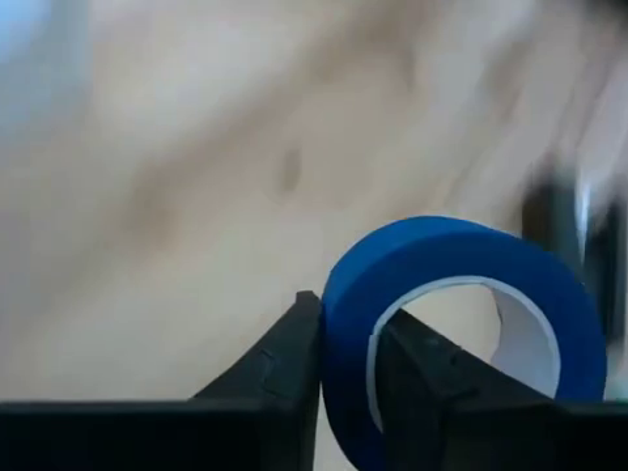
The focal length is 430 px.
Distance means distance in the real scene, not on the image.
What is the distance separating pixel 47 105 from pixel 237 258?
0.404ft

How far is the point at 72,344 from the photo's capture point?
16.4 centimetres

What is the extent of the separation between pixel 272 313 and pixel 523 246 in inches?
5.06

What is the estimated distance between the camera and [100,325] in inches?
6.70

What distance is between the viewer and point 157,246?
0.194 meters

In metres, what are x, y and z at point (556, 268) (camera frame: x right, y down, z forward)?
(0.052, 0.007, 0.092)

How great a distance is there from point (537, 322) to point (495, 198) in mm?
208

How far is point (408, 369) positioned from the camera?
0.240 feet

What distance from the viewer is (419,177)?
0.886ft

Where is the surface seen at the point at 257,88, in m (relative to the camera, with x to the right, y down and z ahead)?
(-0.035, -0.091, 0.261)

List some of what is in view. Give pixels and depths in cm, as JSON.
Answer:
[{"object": "blue tape", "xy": [459, 327], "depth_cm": 22.7}]

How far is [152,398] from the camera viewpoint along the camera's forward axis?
0.164 meters

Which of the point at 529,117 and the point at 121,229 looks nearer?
the point at 121,229

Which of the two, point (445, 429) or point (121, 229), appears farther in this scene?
point (121, 229)

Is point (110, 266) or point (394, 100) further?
point (394, 100)

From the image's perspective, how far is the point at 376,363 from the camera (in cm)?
9.3

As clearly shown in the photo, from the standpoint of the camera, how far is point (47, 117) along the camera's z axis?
0.675 ft

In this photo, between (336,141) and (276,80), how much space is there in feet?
0.186
